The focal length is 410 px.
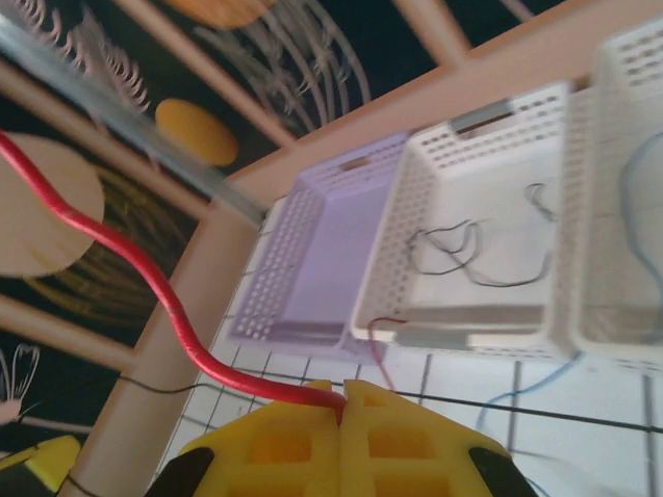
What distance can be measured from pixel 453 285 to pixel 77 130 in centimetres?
74.6

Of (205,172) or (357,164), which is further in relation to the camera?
(205,172)

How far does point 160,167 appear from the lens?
2.910 ft

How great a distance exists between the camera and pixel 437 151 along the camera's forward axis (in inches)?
22.15

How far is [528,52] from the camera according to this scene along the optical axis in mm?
504

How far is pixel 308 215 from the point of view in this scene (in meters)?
0.761

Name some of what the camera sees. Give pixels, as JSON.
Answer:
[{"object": "thin red wire", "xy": [155, 278]}]

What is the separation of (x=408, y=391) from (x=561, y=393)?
0.158m

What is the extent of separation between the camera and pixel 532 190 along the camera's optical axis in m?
0.478

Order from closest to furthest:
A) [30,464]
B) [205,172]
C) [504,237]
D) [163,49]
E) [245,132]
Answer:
[30,464] < [504,237] < [163,49] < [245,132] < [205,172]

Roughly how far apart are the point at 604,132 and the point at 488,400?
276 millimetres

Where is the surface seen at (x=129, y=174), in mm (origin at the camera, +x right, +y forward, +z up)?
(-413, 838, 152)

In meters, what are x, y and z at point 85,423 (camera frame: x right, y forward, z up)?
(-0.433, 0.713, -0.309)

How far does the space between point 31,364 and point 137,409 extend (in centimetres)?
19.9

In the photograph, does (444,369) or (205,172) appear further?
(205,172)

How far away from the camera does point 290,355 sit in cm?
63.0

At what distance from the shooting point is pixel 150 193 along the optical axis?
0.863m

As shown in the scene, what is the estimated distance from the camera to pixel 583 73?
50.4 centimetres
